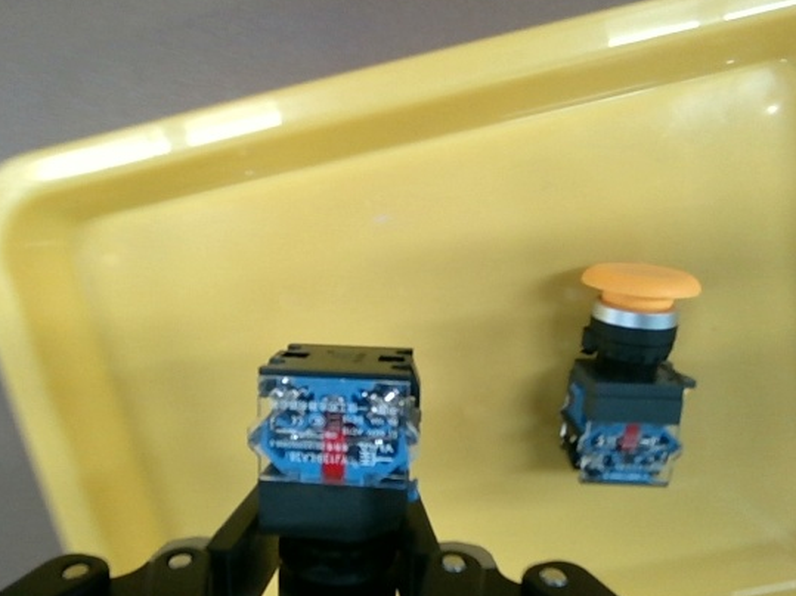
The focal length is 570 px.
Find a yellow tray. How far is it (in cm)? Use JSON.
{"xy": [424, 204], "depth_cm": 21.9}
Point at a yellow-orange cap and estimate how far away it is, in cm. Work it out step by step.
Pixel: (631, 286)
Edge pixels: (595, 287), (700, 287)
Apparent span = 700 - 595 = 105 px
Physical span: about 3.4 cm
Depth = focal length * physical span / apparent span = 570 * 3.4 / 105 = 18.5 cm
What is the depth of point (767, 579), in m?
0.24
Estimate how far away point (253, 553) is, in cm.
13.1
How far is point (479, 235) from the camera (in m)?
0.22
